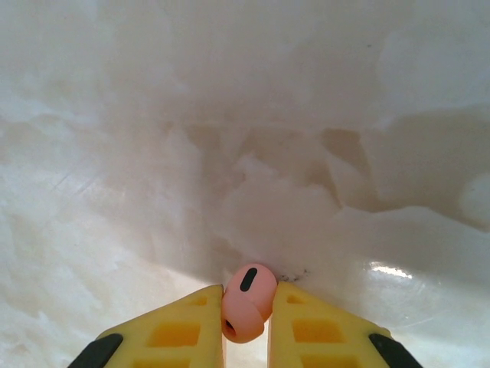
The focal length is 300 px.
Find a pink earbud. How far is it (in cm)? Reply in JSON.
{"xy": [250, 289], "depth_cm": 8.4}
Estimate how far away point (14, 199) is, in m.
0.11
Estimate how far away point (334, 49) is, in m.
0.07
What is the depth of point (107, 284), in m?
0.11
